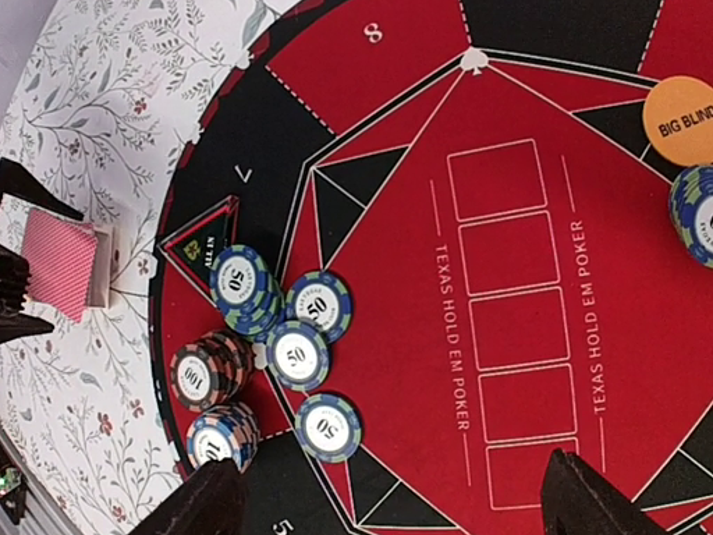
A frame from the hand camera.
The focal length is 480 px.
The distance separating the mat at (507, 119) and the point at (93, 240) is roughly 27.2 cm.
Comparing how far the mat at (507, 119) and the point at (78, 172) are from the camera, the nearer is the mat at (507, 119).
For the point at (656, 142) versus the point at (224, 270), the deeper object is the point at (224, 270).
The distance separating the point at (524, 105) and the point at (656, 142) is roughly 7.0 cm.
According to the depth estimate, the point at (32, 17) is 43.4 cm from the camera.
